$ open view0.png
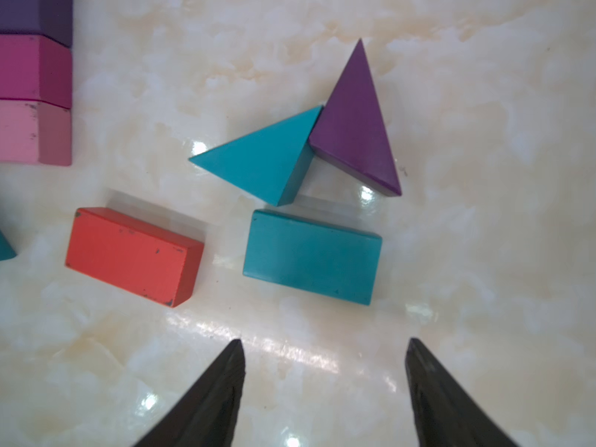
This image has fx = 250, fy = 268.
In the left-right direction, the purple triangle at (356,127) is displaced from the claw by 0.01 m to the right.
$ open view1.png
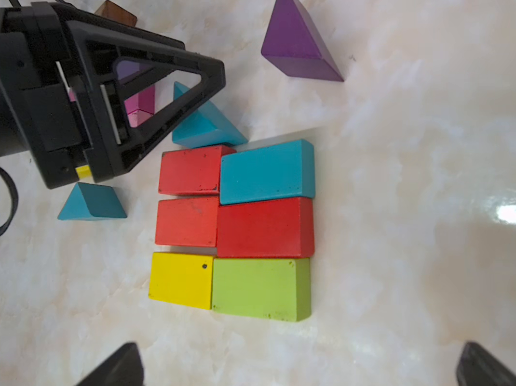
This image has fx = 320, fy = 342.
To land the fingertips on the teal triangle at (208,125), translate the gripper 0.06 m to the left, 0.03 m up and 0.13 m forward.
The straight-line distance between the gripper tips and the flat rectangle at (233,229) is 0.11 m.
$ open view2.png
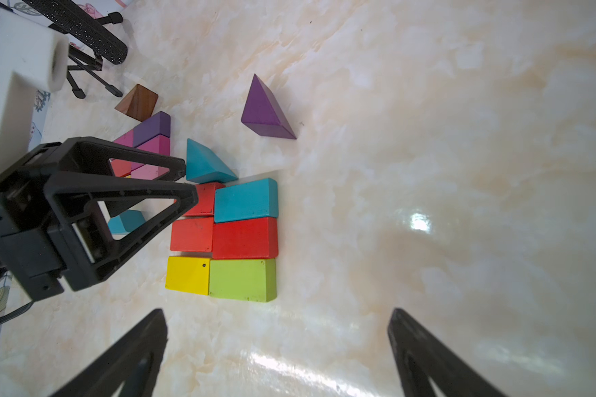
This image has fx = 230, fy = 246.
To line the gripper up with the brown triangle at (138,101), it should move 0.19 m to the left and 0.06 m up.
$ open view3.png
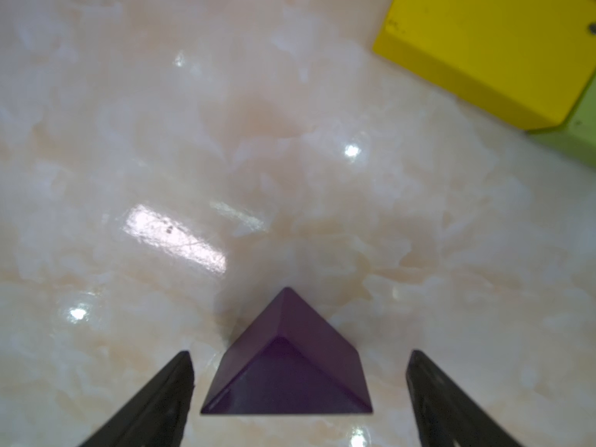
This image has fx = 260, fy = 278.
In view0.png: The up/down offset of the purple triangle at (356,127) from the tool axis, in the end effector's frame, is 0.07 m up.
